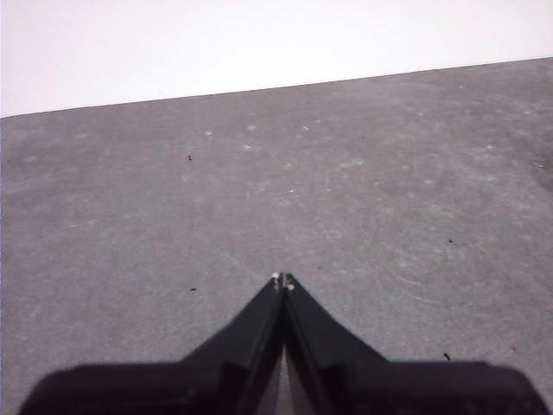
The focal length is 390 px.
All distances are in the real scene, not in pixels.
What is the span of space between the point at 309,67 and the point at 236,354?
0.77 meters

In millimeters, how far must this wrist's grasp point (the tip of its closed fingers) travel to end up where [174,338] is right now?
170

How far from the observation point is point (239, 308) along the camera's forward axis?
29.2cm

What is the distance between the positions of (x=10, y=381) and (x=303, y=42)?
0.70 meters

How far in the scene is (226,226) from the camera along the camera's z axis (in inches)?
15.02

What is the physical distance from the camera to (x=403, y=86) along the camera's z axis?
758 mm

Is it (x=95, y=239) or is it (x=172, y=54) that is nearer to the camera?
(x=95, y=239)

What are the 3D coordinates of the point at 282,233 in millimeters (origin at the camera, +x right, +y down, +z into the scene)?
(0, 24, 367)

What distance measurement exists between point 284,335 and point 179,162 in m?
0.43

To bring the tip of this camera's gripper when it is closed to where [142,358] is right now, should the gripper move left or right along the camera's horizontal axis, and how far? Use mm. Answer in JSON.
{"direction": "left", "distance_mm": 93}

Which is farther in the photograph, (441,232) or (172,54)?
(172,54)

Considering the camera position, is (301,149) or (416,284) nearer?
(416,284)

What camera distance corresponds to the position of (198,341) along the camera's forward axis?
26.9 centimetres

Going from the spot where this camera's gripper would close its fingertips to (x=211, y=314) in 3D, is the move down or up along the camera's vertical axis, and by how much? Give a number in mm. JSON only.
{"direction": "down", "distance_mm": 51}

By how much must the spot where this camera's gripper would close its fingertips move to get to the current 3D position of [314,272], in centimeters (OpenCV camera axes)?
(2.6, 2.6, 18.7)

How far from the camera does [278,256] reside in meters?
0.34

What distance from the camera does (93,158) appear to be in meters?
0.53

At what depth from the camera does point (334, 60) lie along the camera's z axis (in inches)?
31.04

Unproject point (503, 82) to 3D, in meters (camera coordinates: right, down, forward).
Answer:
(0.419, -0.239, 0.750)

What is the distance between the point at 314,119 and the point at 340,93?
0.15 m

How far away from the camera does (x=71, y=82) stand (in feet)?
2.29

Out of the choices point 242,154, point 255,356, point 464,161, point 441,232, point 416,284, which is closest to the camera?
point 255,356

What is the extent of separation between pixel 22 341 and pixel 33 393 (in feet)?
0.91

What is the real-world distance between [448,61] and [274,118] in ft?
1.50

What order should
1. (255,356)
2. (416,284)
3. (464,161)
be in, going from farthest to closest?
(464,161) → (416,284) → (255,356)

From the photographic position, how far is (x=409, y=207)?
0.40 meters

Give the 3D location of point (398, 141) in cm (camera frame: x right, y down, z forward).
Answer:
(15.9, -9.2, 54.0)
